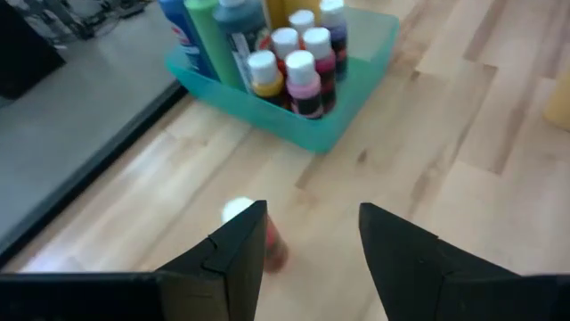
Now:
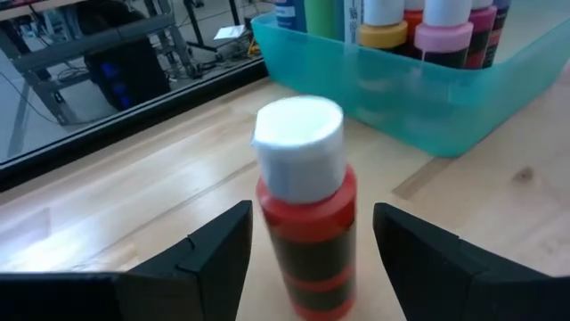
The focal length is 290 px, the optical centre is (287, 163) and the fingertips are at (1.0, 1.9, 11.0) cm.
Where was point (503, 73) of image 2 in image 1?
[339, 110]
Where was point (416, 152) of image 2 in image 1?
[305, 152]
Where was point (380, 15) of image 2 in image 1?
[262, 77]
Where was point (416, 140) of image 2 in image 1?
[303, 145]
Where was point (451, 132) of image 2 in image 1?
[319, 143]
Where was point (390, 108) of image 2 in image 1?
[283, 129]
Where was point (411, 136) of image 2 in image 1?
[299, 143]
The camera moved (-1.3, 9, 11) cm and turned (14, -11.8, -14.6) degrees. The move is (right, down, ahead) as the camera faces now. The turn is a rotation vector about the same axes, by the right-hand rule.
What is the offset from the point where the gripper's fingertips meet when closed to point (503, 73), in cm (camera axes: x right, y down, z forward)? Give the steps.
Match in image 1: (339, 110)
Lens distortion: small
With the camera's turn undone = (339, 110) rotated by (-14, 11.8, 14.6) degrees = (406, 203)
Shift in y = 203 − 73 = 130 px
Pixels from centre = 203 − 163 = 40 px
Depth = (focal length × move down − pixels from centre × move ahead) ÷ shift = (290 × 9 − 40 × 11) ÷ 130 = (2610 − 440) ÷ 130 = 2170 ÷ 130 = 16.7 cm
Right of the camera ≈ 12.7 cm
Down from the camera ≈ -5.2 cm
From the fingertips = (right, down, depth) − fingertips = (12.7, -5.2, 16.7) − (1.0, 1.9, 11.0) = (11.7, -7.1, 5.7) cm
If I closed now, would that point be between the fingertips? no
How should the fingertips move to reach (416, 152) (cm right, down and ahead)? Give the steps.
Match in image 1: (305, 152)
Lens distortion: small
With the camera's turn undone = (305, 152) rotated by (-14, 11.8, 14.6) degrees = (360, 237)
Shift in y = 237 − 152 = 85 px
Pixels from centre = 237 − 163 = 74 px
Depth = (focal length × move down − pixels from centre × move ahead) ÷ shift = (290 × 9 − 74 × 11) ÷ 85 = (2610 − 814) ÷ 85 = 1796 ÷ 85 = 21.1 cm
Right of the camera = (x − centre x) × depth ÷ focal length = (416 − 287) × 21.1 ÷ 290 = 9.4 cm
Down from the camera = (y − centre y) × depth ÷ focal length = (152 − 163) × 21.1 ÷ 290 = -0.8 cm
From the fingertips = (right, down, depth) − fingertips = (9.4, -0.8, 21.1) − (1.0, 1.9, 11.0) = (8.4, -2.7, 10.1) cm
If I closed now, would that point be between the fingertips? no
